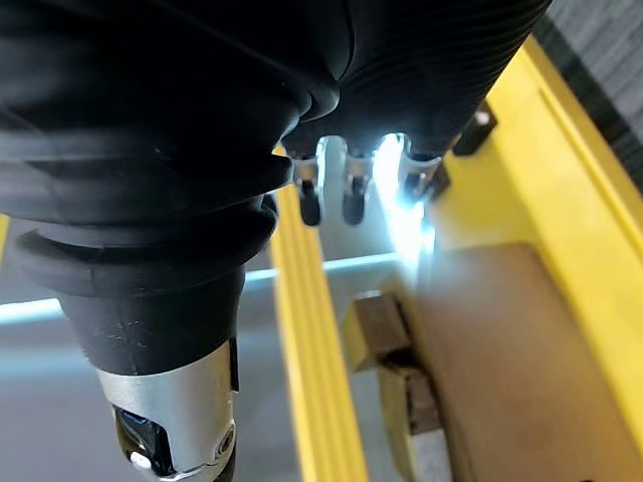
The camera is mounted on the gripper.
The surface at x=438, y=463: how much farther than the surface at x=192, y=427? Answer in a sentence.

In this image, the surface at x=438, y=463 is behind the surface at x=192, y=427 by roughly 14.8 inches.

Please tell me the depth of the surface at x=229, y=420 as seen from the camera. Answer in a sentence.

The surface at x=229, y=420 is at a depth of 3.8 inches.

The surface at x=417, y=113: less than 5.8 inches from camera?

yes

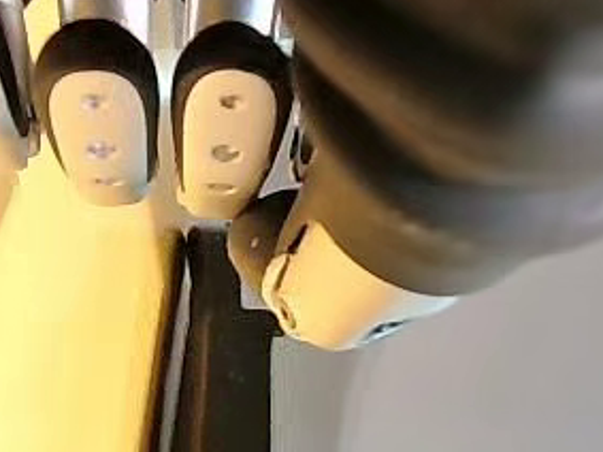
Please tell me the depth of the surface at x=435, y=248 as seen from the camera. Answer in a sentence.

The surface at x=435, y=248 is at a depth of 2.9 inches.

The surface at x=444, y=195: less than 1.5 inches from camera?

no

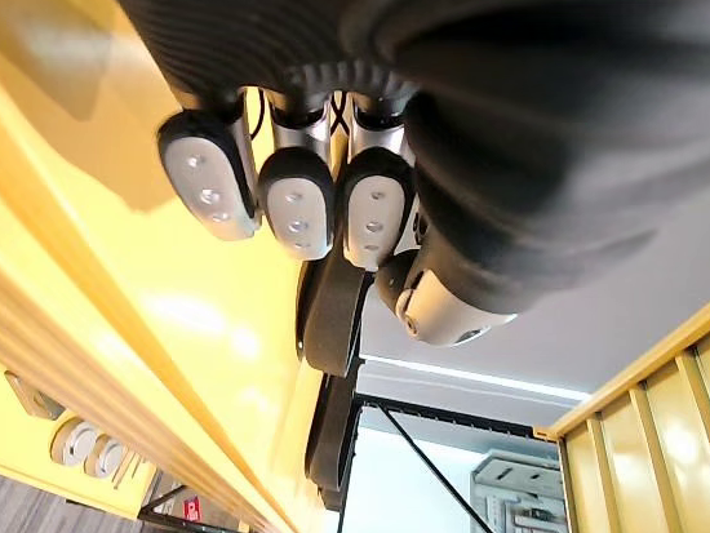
Please tell me the depth of the surface at x=57, y=474 as seen from the camera. Answer in a sentence.

The surface at x=57, y=474 is at a depth of 28.2 inches.

The surface at x=569, y=256: less than 1 inch from camera?

no

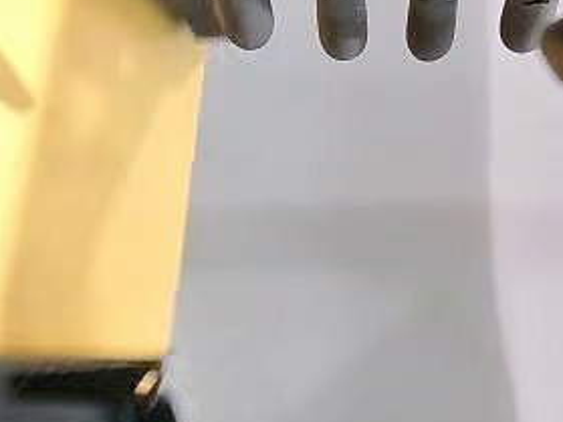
Please tell me the depth of the surface at x=19, y=285 as seen from the camera. Answer in a sentence.

The surface at x=19, y=285 is at a depth of 8.3 inches.

The surface at x=33, y=69: less than 6 inches from camera?

no

